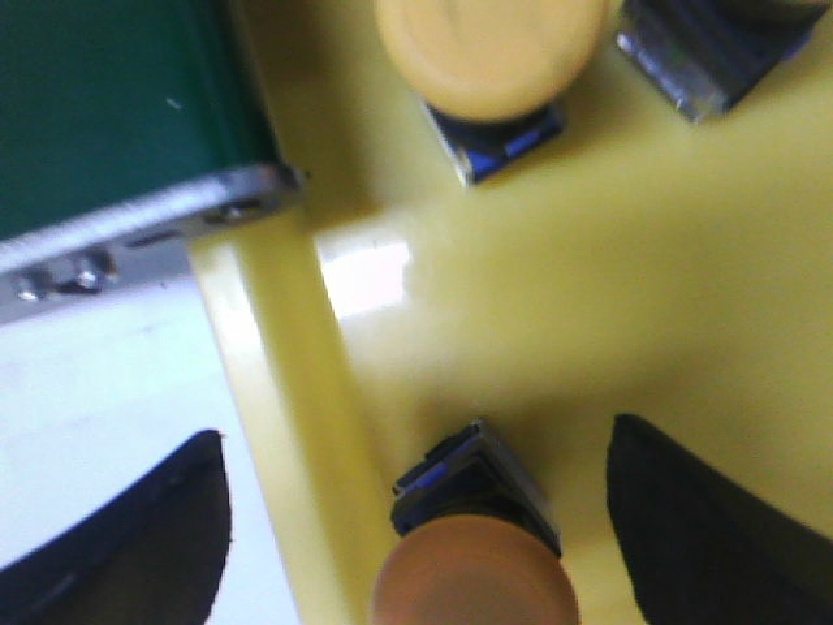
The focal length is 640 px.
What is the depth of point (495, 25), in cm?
10.7
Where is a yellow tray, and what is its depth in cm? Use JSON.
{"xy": [643, 270], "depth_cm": 18.2}
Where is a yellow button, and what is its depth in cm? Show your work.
Position in the image: (484, 59)
Opposite edges: (393, 60), (587, 60)
Span in pixels = 587 − 393 = 194 px
Actual span ≈ 3.3 cm
Depth = focal length × actual span / span in pixels = 640 × 3.3 / 194 = 10.9 cm
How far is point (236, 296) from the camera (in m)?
0.16
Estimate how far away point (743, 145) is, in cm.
17.8
